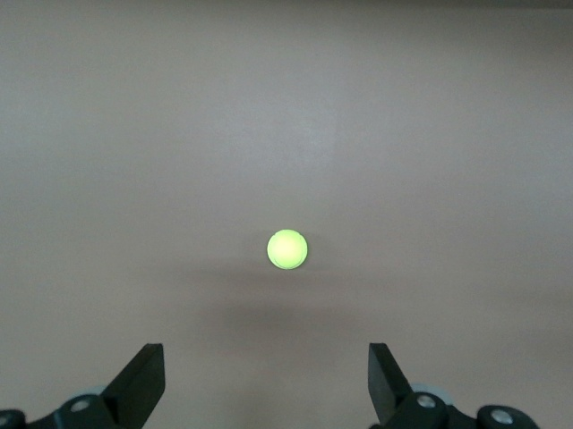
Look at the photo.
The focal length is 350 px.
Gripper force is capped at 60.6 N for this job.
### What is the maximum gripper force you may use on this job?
The maximum gripper force I may use is 60.6 N.

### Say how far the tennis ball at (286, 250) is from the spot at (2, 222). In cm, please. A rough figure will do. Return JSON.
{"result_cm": 52}

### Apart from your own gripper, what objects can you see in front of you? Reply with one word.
Ball

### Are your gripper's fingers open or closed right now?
Open, spread wide apart

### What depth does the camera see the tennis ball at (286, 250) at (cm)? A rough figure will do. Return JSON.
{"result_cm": 56}

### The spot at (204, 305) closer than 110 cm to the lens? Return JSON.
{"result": true}

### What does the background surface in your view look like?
A plain, smooth grey surface

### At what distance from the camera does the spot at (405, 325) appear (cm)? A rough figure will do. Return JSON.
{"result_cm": 61}

